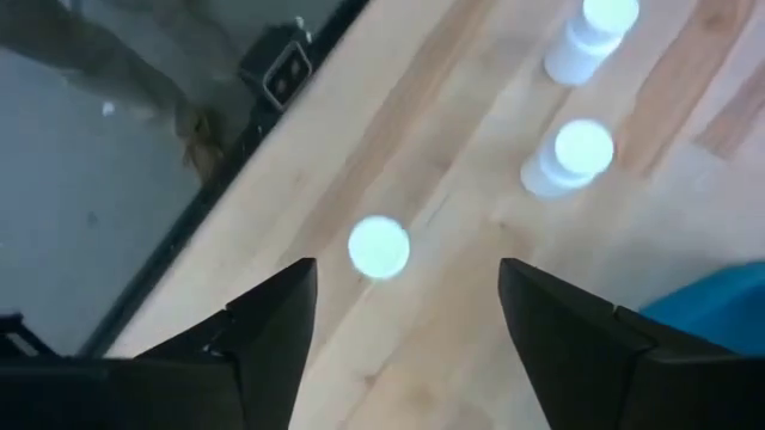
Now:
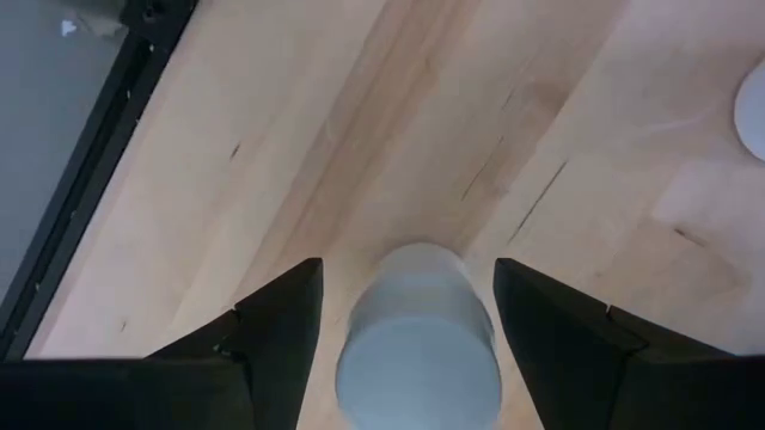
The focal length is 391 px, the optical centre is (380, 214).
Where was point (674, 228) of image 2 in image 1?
[499, 224]
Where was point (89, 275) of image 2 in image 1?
[206, 237]
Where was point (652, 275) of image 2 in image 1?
[490, 246]
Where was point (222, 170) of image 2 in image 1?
[288, 187]
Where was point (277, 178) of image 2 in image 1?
[315, 192]
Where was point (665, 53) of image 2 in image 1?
[492, 149]
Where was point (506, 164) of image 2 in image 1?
[424, 192]
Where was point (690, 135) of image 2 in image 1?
[504, 184]
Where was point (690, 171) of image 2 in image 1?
[504, 199]
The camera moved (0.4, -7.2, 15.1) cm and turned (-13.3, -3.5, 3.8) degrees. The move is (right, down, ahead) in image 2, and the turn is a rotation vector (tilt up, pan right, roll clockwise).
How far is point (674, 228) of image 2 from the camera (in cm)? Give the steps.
In image 1: (499, 224)
Lens distortion: small
With the camera's turn undone = (499, 224) rotated by (13.3, 3.5, -3.8) degrees = (526, 122)
Parallax in x = 526 - 674 = -148 px
Pixels from centre = 526 - 380 = 146 px
Depth = (focal length * move right - pixels from centre * move ahead) / parallax = (391 * 0.4 - 146 * 15.1) / (-148) = (156.4 - 2204.6) / (-148) = -2048.2 / (-148) = 13.8 cm
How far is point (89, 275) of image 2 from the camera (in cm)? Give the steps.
In image 1: (206, 237)
Lens distortion: small
With the camera's turn undone = (206, 237) rotated by (13.3, 3.5, -3.8) degrees = (231, 157)
Parallax in x = 231 - 89 = 142 px
Pixels from centre = 231 - 380 = -149 px
Depth = (focal length * move right - pixels from centre * move ahead) / parallax = (391 * 0.4 - (-149) * 15.1) / 142 = (156.4 - (-2249.9)) / 142 = 2406.3 / 142 = 16.9 cm
